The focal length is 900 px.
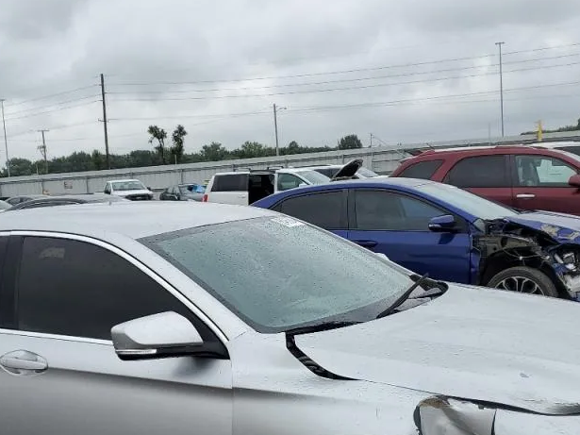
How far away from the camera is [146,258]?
3501 mm

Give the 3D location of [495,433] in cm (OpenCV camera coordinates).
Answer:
(62, 65, 269)

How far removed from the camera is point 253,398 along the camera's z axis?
3024mm

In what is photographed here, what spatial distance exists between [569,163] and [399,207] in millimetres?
4404

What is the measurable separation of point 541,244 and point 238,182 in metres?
16.2

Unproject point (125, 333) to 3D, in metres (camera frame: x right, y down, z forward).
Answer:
(-0.56, 0.40, 3.03)

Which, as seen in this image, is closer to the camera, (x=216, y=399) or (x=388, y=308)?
(x=216, y=399)

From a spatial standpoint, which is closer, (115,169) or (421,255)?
(421,255)

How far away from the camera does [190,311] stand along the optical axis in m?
3.28

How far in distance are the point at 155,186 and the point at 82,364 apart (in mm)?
60608

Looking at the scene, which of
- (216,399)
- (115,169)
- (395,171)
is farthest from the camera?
(115,169)

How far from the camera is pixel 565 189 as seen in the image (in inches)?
487

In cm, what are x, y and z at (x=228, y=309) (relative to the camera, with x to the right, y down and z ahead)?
(-23, 34, 331)

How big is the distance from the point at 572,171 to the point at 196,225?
9462 mm

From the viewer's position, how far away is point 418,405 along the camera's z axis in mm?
2795

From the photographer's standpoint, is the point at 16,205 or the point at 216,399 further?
the point at 16,205

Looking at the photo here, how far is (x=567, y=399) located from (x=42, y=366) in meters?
1.93

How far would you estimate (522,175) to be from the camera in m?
12.3

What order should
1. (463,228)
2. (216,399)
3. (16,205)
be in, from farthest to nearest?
1. (16,205)
2. (463,228)
3. (216,399)

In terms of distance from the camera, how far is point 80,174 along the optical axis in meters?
66.4

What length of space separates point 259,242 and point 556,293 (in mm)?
4861

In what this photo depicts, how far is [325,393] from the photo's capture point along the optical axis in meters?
2.93

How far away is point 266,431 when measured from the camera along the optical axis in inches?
117
